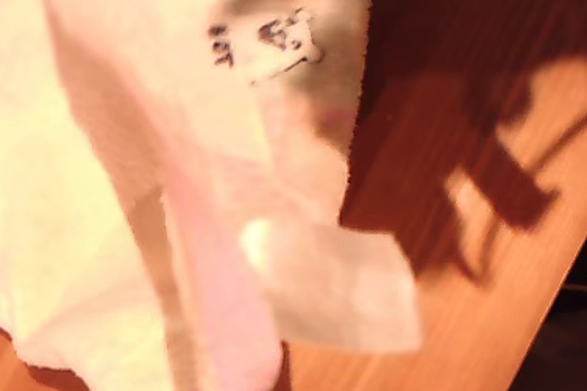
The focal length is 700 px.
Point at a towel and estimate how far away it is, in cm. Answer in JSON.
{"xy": [89, 91], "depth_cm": 24.9}
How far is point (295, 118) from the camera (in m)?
0.214
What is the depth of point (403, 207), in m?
0.277
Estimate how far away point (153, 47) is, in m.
0.230
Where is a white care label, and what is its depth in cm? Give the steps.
Location: (263, 44)
Edges: (213, 60), (310, 32)
Apparent size = √((310 − 213)² + (60 − 32)²) = 101 px
True size ≈ 3.2 cm
Depth = focal length × true size ÷ apparent size = 700 × 3.2 ÷ 101 = 22.2 cm
